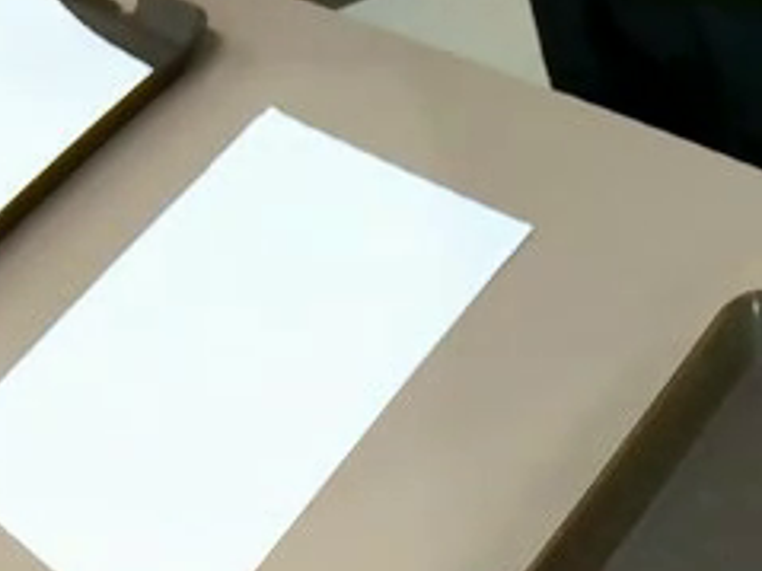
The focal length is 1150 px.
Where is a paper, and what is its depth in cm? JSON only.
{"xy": [151, 451], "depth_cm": 58.7}
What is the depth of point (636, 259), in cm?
59.6
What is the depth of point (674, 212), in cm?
60.9
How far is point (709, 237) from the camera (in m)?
0.595
